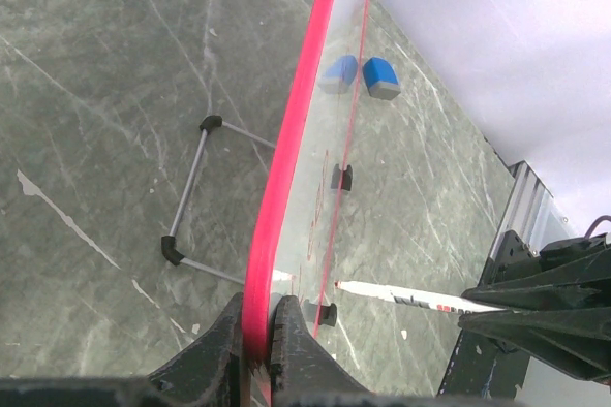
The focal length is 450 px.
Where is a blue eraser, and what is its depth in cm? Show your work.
Position in the image: (380, 80)
Endpoints: (372, 57), (388, 99)
Span in pixels = √((388 − 372)² + (99 − 57)²) = 45 px
Real span ≈ 5.9 cm
Distance from the camera = focal length × real span ÷ span in pixels = 450 × 5.9 ÷ 45 = 59.0 cm
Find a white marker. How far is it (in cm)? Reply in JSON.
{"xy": [448, 304], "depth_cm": 26.7}
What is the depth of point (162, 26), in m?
0.419
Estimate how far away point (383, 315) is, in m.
0.480
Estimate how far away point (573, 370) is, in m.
0.260
